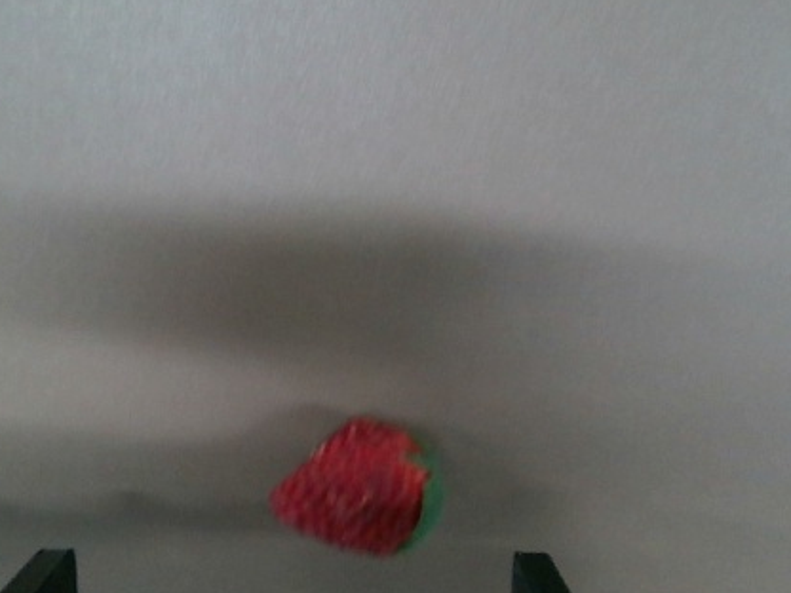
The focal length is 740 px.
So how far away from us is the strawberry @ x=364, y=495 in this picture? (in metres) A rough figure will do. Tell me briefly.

Somewhere near 0.17 metres.

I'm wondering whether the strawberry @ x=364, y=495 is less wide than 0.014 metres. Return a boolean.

False

